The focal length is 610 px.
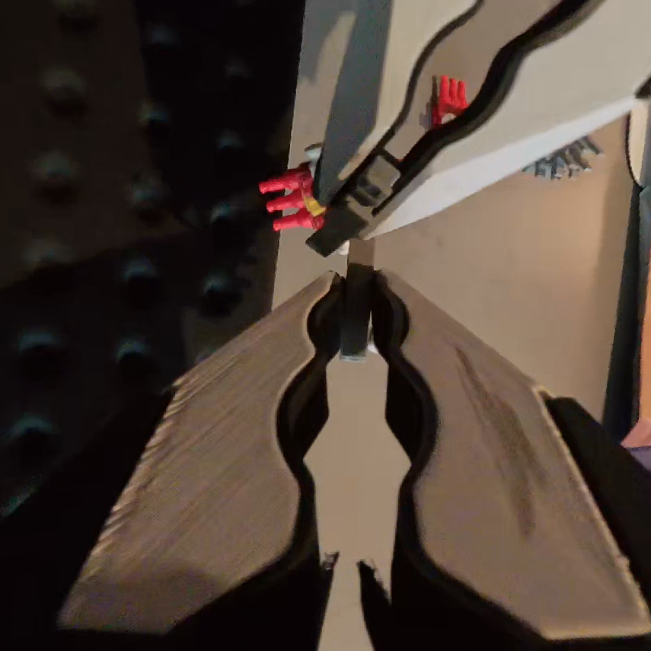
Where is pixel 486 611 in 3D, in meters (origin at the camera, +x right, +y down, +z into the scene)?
(0.017, 0.031, 0.064)

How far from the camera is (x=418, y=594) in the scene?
0.07 meters

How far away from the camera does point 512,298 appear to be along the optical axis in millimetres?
333

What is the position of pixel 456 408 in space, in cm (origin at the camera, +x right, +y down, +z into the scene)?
(2.0, 1.3, 9.2)

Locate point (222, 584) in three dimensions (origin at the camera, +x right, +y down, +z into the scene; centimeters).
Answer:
(-1.1, 2.9, 6.8)

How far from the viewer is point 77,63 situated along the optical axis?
0.529ft

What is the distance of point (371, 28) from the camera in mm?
120

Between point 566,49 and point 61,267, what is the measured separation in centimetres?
12.7

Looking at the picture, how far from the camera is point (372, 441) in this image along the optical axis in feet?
0.87

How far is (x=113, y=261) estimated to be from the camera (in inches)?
6.64

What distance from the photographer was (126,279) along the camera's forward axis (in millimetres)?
171

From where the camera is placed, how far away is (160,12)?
0.571 feet

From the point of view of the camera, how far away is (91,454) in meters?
0.09

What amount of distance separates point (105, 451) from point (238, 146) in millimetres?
127
